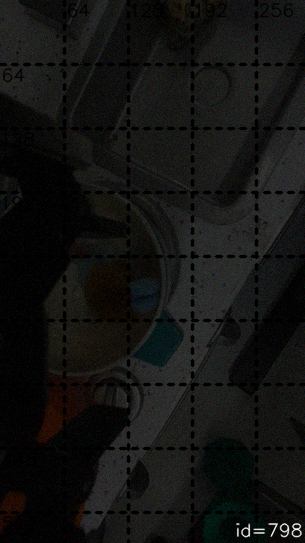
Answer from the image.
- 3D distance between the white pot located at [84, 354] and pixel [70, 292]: 5 centimetres.
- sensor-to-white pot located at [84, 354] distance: 21 centimetres.
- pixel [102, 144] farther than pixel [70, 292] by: 9 centimetres.
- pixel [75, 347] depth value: 21 centimetres.
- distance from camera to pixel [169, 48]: 32 centimetres.
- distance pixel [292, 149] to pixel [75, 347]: 22 centimetres.
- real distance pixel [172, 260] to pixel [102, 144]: 16 centimetres.
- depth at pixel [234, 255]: 26 centimetres.
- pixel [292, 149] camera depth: 24 centimetres.
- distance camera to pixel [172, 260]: 25 centimetres.
